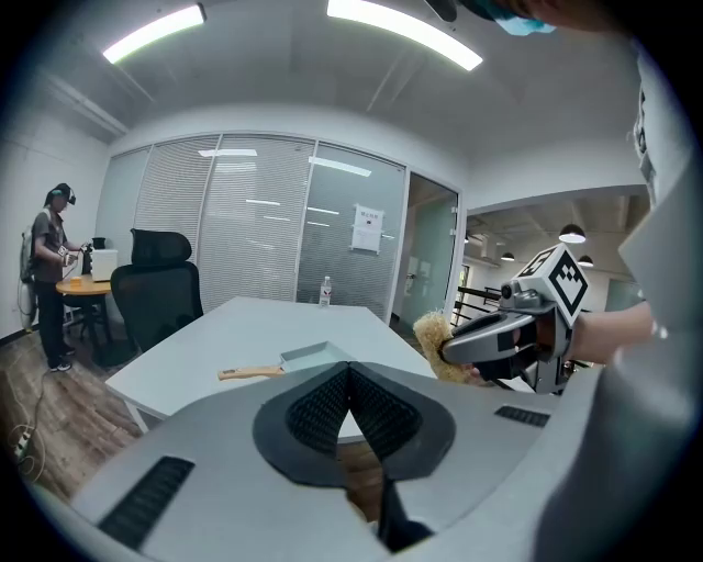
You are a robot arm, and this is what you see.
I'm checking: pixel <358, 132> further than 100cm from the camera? yes
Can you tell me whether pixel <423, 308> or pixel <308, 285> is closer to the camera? pixel <308, 285>
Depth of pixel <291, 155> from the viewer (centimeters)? 132cm
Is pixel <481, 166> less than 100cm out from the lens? no
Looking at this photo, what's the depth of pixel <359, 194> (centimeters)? 153cm
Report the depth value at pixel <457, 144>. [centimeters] 173cm
